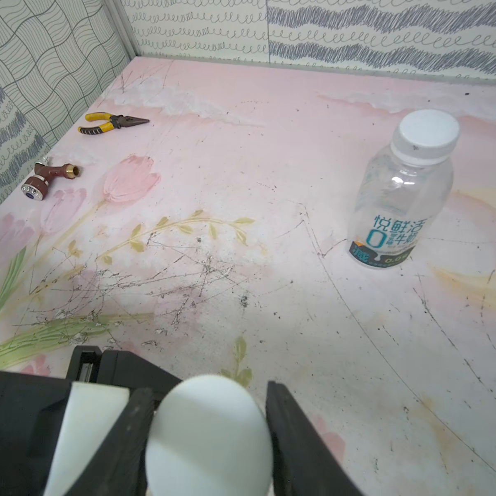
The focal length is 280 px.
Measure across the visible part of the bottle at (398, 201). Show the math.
Physical size ≈ 15.4 cm
Edges: (371, 266), (437, 110)
Apparent size = √((437 - 371)² + (266 - 110)²) = 169 px
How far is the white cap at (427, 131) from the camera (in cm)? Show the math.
Physical size ≈ 4.2 cm
Edges: (414, 165), (436, 110)
Apparent size = √((436 - 414)² + (165 - 110)²) = 59 px
Distance = focal length × physical size / apparent size = 280 × 4.2 / 59 = 19.9 cm
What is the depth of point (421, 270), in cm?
31.5
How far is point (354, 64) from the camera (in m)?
0.520
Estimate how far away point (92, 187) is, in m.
0.519
